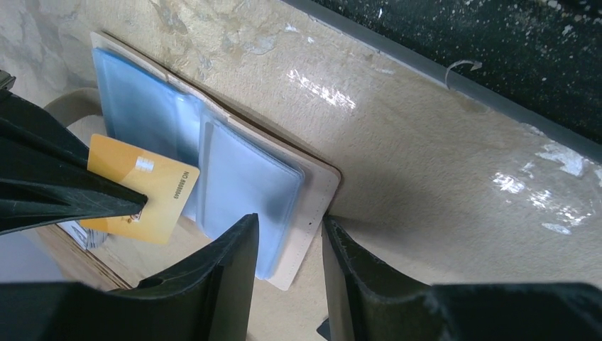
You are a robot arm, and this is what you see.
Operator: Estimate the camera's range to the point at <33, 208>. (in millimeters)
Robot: about 165 mm
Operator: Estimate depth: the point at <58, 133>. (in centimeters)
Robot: about 16.2 cm
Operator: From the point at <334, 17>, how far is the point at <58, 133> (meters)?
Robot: about 0.156 m
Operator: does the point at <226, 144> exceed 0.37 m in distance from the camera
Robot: no
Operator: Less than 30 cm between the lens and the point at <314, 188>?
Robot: yes
